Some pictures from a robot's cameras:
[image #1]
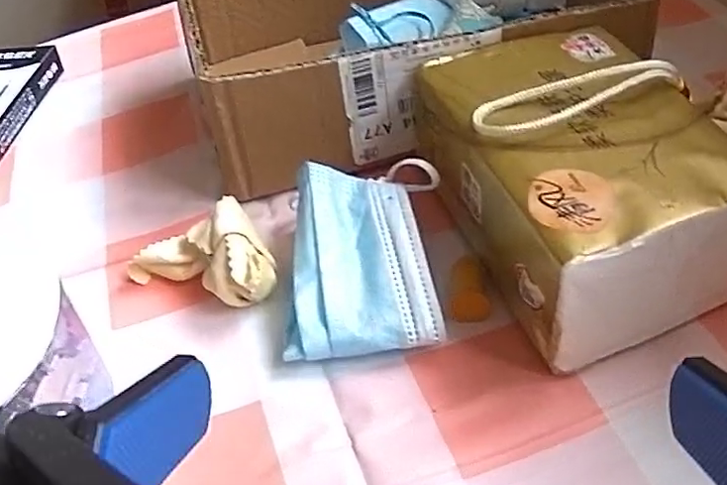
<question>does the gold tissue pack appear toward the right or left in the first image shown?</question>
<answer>right</answer>
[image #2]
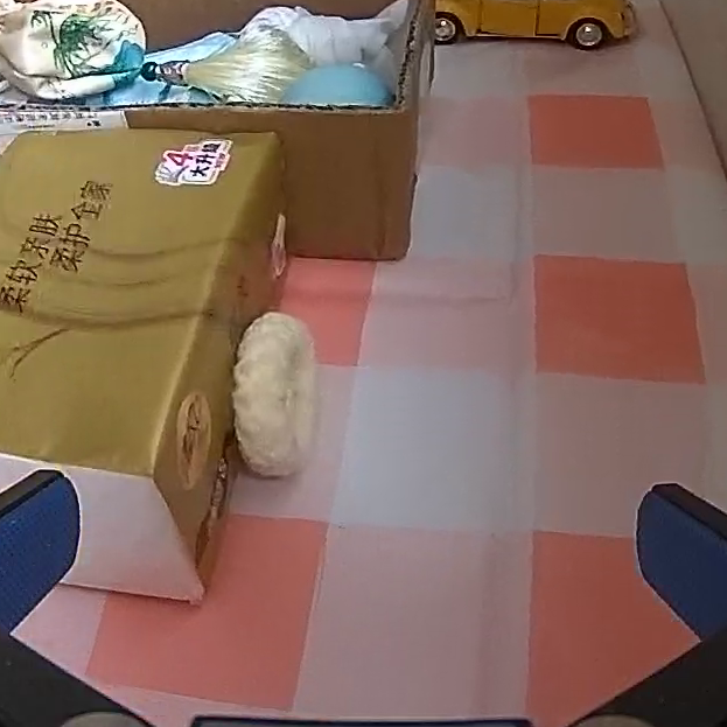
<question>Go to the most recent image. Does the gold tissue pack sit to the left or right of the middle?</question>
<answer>left</answer>
